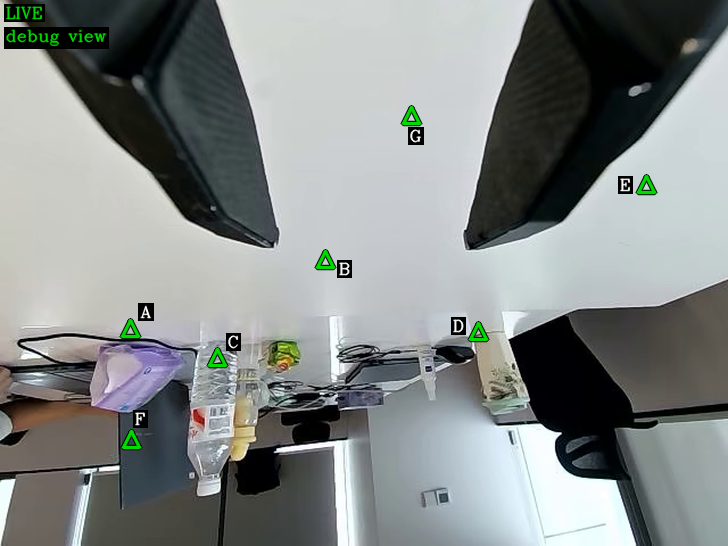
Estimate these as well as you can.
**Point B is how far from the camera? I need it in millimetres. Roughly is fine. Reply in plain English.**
Point B lies at roughly 375 millimeters from the camera.

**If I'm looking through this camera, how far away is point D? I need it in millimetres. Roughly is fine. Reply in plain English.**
The range from the camera to point D is 756 millimeters.

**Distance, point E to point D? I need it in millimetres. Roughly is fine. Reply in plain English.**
Point D lies at a distance from point E of about 503 millimeters.

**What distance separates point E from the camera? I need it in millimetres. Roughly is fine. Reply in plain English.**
Point E sits 311 millimeters from the camera.

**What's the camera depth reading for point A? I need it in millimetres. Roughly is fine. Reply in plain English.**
Judging by eye, point A is 503 millimeters from the camera.

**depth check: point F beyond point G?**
Yes.

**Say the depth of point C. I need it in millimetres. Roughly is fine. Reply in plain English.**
The camera sees point C at a depth of 573 millimeters.

